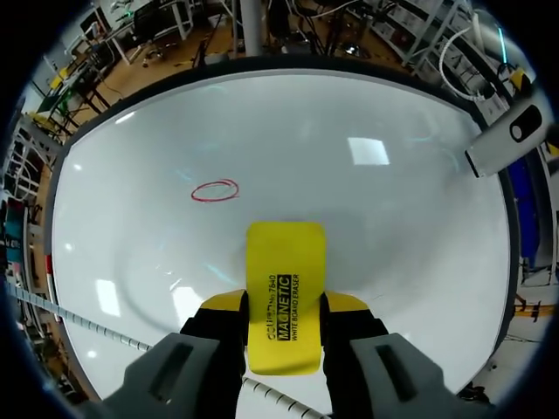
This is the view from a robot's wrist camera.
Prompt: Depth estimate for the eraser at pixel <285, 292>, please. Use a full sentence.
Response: As far as I can tell, the eraser at pixel <285, 292> is 3.8 inches from the camera.

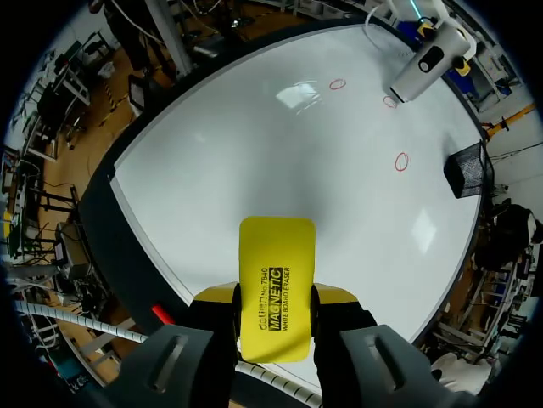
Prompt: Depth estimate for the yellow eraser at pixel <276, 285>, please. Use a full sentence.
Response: As far as I can tell, the yellow eraser at pixel <276, 285> is 3.7 inches from the camera.

